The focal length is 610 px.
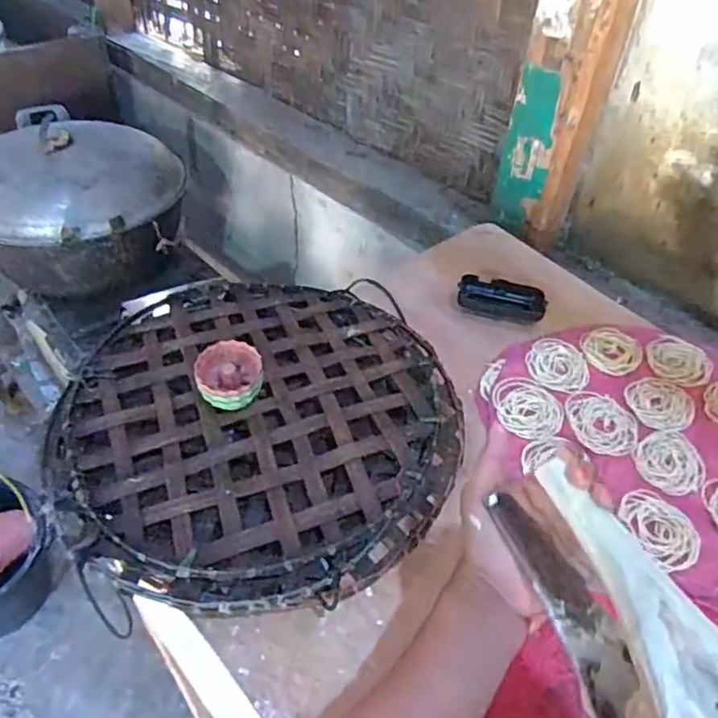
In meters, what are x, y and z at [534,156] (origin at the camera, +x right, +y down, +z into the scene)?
(0.261, -0.301, 0.906)

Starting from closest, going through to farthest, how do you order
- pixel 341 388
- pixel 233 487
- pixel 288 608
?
1. pixel 288 608
2. pixel 233 487
3. pixel 341 388

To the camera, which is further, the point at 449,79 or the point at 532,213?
the point at 449,79

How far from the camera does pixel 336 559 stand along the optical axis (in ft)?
1.678

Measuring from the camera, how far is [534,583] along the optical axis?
394mm

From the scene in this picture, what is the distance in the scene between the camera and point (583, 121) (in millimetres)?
833

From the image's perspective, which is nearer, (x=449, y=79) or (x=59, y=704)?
(x=449, y=79)

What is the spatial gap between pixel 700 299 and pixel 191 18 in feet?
4.414

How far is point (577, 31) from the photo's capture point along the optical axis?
0.772 metres

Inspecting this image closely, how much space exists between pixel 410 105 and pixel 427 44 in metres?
0.113

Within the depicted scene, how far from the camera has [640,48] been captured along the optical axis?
2.563 feet

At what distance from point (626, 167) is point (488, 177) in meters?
0.276

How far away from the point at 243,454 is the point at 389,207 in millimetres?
700

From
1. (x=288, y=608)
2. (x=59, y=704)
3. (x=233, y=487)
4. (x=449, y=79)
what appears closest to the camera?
(x=288, y=608)

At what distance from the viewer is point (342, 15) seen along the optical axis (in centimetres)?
117.4

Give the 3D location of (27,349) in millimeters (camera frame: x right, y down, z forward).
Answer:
(-729, -20, 1342)

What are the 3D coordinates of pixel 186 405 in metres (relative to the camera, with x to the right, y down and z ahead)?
(-0.171, 0.046, 0.603)

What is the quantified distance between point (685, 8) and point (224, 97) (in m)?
1.013

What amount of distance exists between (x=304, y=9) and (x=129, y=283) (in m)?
0.667

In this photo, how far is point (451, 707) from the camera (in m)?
0.385

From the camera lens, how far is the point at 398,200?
112.8 centimetres

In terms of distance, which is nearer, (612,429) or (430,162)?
(612,429)

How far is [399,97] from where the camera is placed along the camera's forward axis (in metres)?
1.166
